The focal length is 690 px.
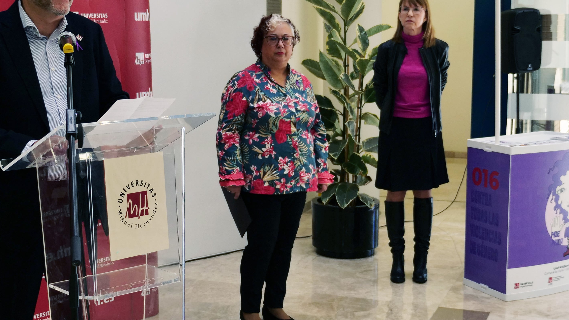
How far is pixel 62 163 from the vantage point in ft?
6.01

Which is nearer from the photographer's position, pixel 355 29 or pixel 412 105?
pixel 412 105

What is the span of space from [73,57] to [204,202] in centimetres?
288

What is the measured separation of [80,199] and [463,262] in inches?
143

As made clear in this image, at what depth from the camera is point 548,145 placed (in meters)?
4.10

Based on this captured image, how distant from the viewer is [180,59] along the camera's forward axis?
4.68 m

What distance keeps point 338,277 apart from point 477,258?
2.91 feet

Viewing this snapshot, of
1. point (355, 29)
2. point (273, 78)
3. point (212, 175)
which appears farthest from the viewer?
point (355, 29)

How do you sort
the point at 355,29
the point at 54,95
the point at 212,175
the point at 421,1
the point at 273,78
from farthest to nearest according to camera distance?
the point at 355,29, the point at 212,175, the point at 421,1, the point at 273,78, the point at 54,95

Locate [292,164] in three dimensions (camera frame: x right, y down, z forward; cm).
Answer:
(4, 2, 346)

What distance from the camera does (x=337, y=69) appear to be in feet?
16.2

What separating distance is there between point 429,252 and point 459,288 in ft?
2.69

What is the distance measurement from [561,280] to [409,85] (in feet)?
4.97

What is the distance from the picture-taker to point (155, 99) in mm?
1819

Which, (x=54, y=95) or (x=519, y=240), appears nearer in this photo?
(x=54, y=95)

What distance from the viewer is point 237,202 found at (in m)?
3.47

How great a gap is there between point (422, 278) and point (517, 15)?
2502mm

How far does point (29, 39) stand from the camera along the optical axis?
2147 mm

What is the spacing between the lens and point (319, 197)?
4.99 meters

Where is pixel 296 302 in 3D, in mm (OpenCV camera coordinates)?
(70, 849, 4170)

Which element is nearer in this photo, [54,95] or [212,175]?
[54,95]

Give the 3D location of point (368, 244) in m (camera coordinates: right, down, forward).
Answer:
(0.61, 0.61, 5.04)

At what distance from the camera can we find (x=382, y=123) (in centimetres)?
435
